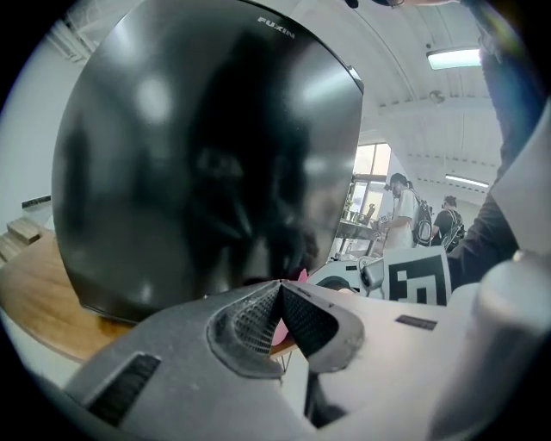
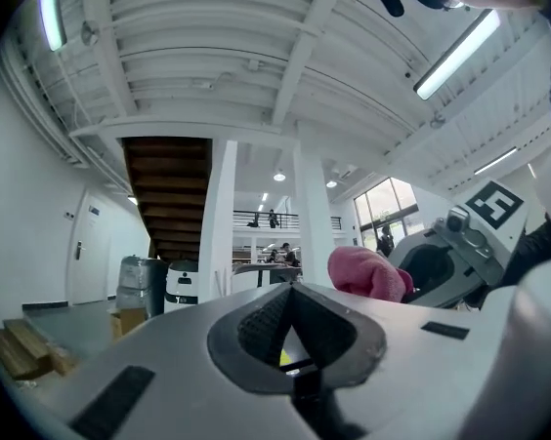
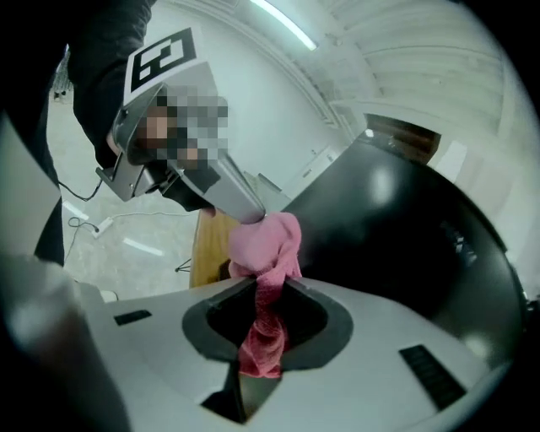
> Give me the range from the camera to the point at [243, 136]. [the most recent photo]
2.68 meters
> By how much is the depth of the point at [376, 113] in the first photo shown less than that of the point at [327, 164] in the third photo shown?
2.10 meters
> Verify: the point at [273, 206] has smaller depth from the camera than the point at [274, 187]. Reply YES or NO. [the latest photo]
YES
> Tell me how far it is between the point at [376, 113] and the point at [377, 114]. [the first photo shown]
0.03 meters
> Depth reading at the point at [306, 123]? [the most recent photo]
2.72 meters
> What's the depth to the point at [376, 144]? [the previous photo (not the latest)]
1.76 meters
